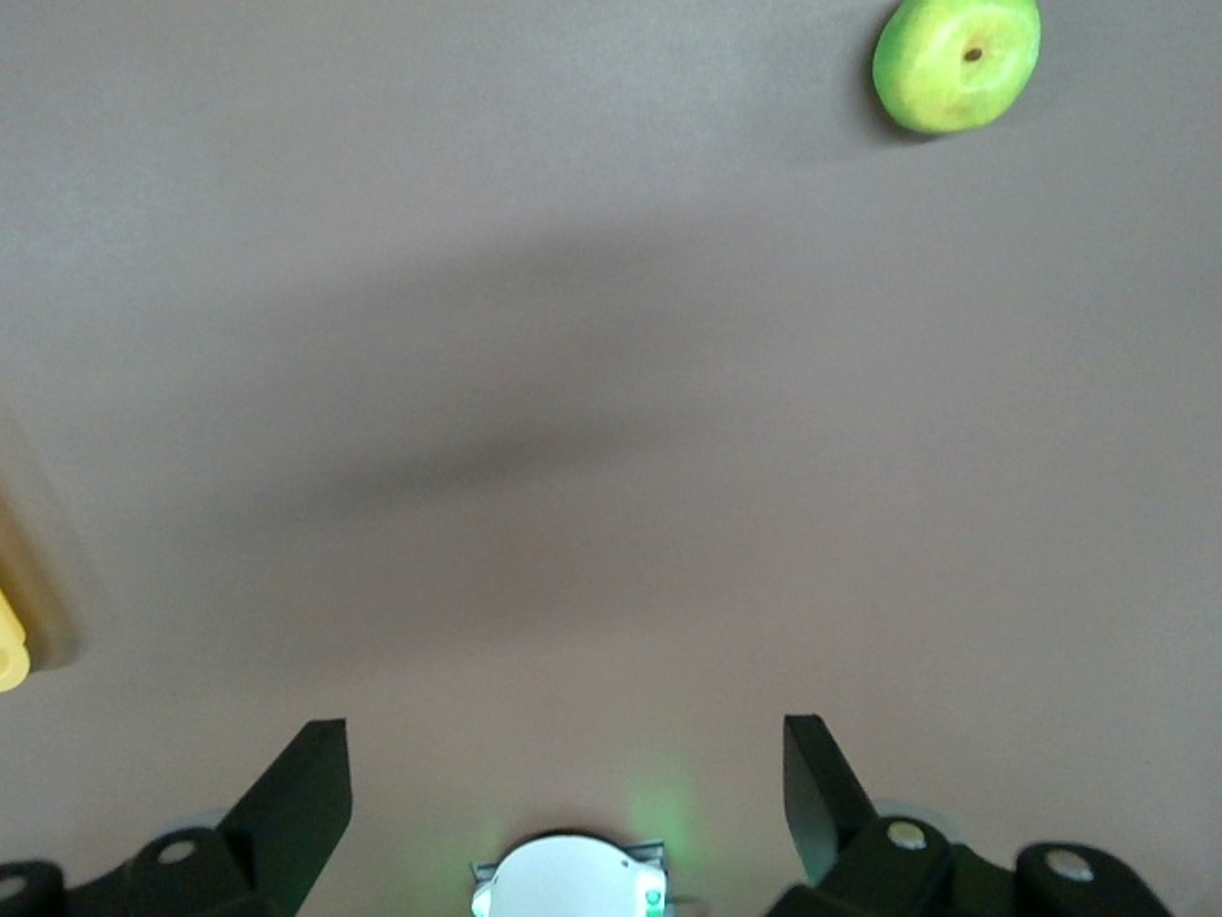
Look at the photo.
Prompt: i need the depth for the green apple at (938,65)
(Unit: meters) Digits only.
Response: 0.388

